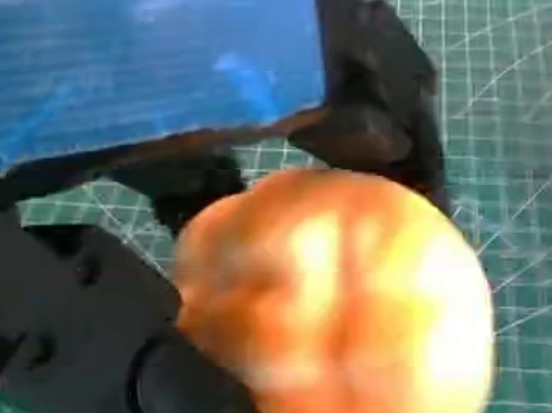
**Question:** Tell me the distance from the viewpoint to pixel (500, 161).
**Answer:** 208 millimetres

**Question:** how far away is pixel (484, 91) from the camera in this shot
**Answer:** 228 millimetres

**Question:** How far away does the round bun @ (335, 329) sit from the point where this was shot?
**Answer:** 103 millimetres

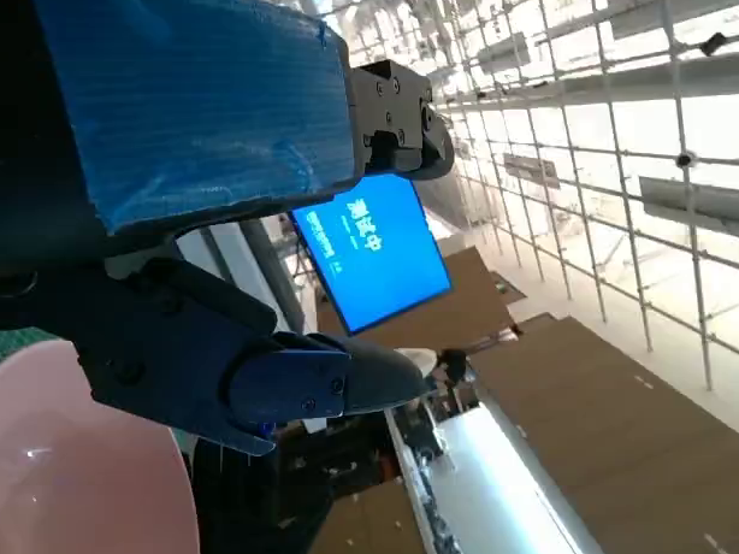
**Question:** Tell me the distance from the viewpoint to pixel (592, 443).
**Answer:** 2490 millimetres

**Question:** how far away is pixel (714, 452) from the camera in this shot
**Answer:** 2259 millimetres

**Question:** How far away does pixel (358, 217) sit from the point where this was shot?
**Answer:** 1307 millimetres

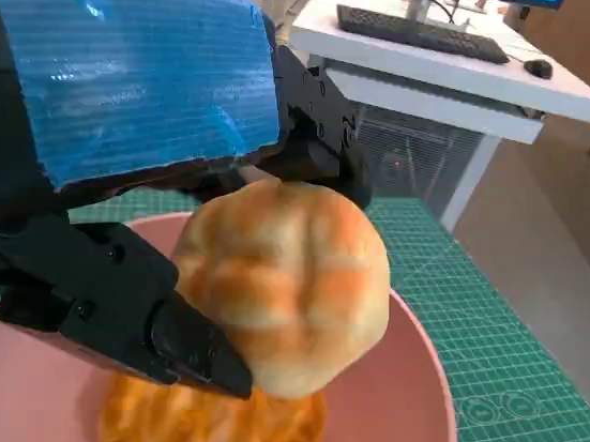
**Question:** Tell me the distance from the viewpoint to pixel (388, 376).
**Answer:** 210 millimetres

**Question:** how far away is pixel (575, 1) from the camera in this shot
**Answer:** 2710 millimetres

**Question:** How far away does the flat orange pastry @ (210, 437) sit from the point where this was shot?
**Answer:** 176 millimetres

